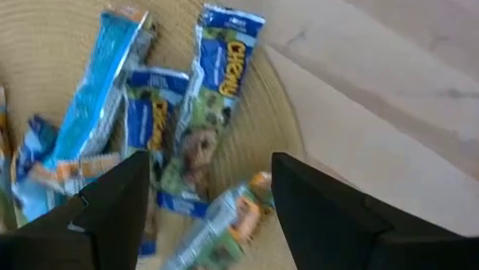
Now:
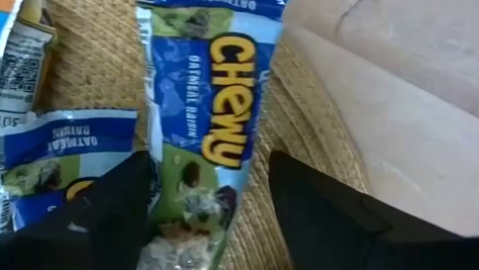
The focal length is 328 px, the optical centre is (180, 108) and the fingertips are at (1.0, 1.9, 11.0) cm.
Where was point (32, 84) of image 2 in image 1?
[142, 54]
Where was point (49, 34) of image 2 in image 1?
[152, 35]
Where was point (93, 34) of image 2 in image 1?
[171, 37]
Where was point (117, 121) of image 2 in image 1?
[178, 79]
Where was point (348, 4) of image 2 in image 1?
[289, 38]
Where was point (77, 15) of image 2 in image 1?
[166, 29]
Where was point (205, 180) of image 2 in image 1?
[218, 104]
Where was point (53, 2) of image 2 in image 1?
[157, 22]
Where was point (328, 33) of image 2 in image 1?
[281, 50]
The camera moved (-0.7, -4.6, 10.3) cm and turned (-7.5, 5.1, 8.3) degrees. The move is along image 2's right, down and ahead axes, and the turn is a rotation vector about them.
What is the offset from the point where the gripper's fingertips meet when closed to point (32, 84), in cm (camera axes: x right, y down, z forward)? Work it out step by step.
In image 1: (142, 54)
Lens distortion: small
With the camera's turn undone = (142, 54) rotated by (7.5, -5.1, -8.3) degrees = (99, 16)
Parallax in y = 16 - 84 = -68 px
Pixels from centre = 16 - 108 = -92 px
Depth = (focal length × move down - pixels from centre × move ahead) / parallax = (328 × (-4.6) - (-92) × 10.3) / (-68) = (-1508.8 - (-947.6)) / (-68) = -561.2 / (-68) = 8.3 cm
Right of the camera = (x - centre x) × depth / focal length = (32 - 180) × 8.3 / 328 = -3.7 cm
Down from the camera = (y - centre y) × depth / focal length = (84 - 108) × 8.3 / 328 = -0.6 cm
Offset = (right, down, depth) - fingertips = (-3.7, -0.6, 8.3) - (1.0, 1.9, 11.0) = (-4.7, -2.5, -2.7) cm
Between the fingers? no
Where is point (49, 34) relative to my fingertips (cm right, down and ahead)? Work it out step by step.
In image 1: (152, 35)
Lens distortion: small
With the camera's turn undone = (152, 35) rotated by (7.5, -5.1, -8.3) degrees = (107, -6)
Parallax in x = 107 - 49 = 58 px
Pixels from centre = 107 - 180 = -73 px
Depth = (focal length × move right - pixels from centre × move ahead) / parallax = (328 × (-0.7) - (-73) × 10.3) / 58 = (-229.6 - (-751.9)) / 58 = 522.3 / 58 = 9.0 cm
Right of the camera = (x - centre x) × depth / focal length = (49 - 180) × 9.0 / 328 = -3.6 cm
Down from the camera = (y - centre y) × depth / focal length = (34 - 108) × 9.0 / 328 = -2.0 cm
Offset = (right, down, depth) - fingertips = (-3.6, -2.0, 9.0) - (1.0, 1.9, 11.0) = (-4.6, -3.9, -2.0) cm
Between the fingers? no
